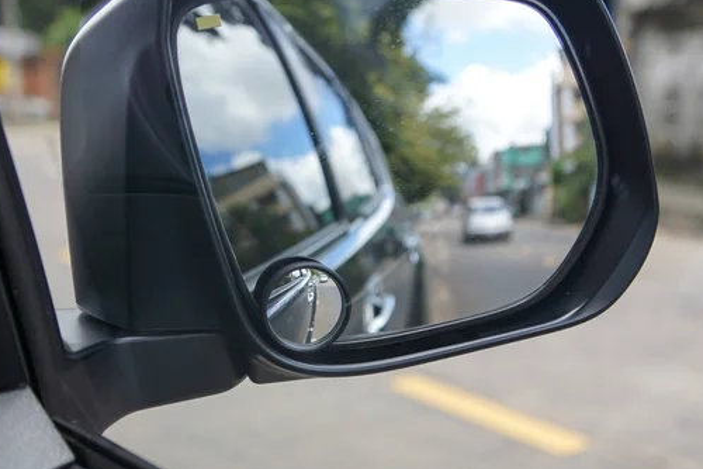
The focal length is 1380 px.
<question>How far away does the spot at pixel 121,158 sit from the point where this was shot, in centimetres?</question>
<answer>I'd say 52.9cm.</answer>
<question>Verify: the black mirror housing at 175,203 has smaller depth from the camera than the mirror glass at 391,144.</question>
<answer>Yes</answer>
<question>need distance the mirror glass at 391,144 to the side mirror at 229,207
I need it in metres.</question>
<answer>Estimated: 0.116m.</answer>
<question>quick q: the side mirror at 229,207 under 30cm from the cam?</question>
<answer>No</answer>
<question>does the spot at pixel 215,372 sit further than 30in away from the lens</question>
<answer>No</answer>
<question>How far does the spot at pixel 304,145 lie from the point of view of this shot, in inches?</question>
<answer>Somewhere near 28.0in.</answer>
